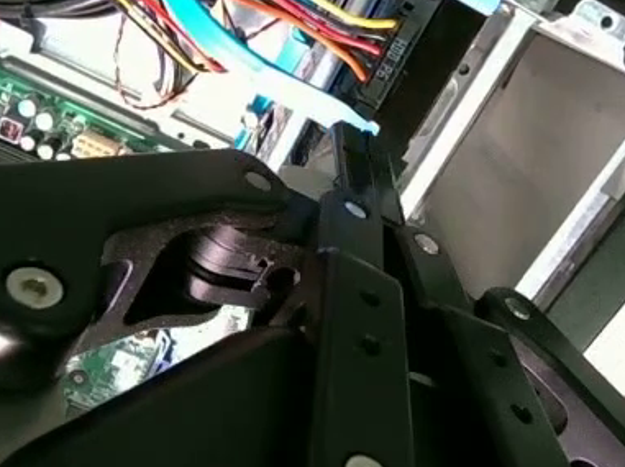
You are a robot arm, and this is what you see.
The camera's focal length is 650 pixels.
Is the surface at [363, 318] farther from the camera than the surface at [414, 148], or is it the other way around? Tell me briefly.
Looks like the surface at [414, 148].
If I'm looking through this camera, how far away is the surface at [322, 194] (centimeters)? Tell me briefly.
Roughly 13.7 cm.
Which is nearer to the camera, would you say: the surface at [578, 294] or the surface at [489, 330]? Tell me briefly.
The nearer one is the surface at [489, 330].
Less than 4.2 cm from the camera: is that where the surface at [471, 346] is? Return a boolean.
false
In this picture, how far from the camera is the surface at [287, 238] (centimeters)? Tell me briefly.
Somewhere near 11.6 cm.
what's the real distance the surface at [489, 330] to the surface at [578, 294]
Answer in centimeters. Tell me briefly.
Around 9.1 cm.
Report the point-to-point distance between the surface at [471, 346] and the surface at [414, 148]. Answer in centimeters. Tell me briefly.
Somewhere around 9.6 cm.
